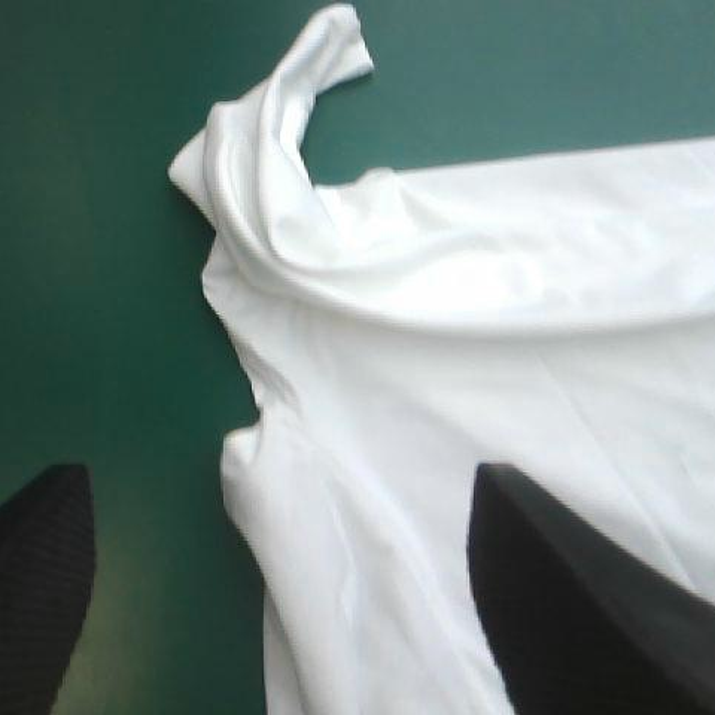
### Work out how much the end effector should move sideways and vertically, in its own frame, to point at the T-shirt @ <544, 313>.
Move the gripper 140 mm right and 62 mm down.

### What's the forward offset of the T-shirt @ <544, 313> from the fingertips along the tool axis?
I'd say 262 mm.

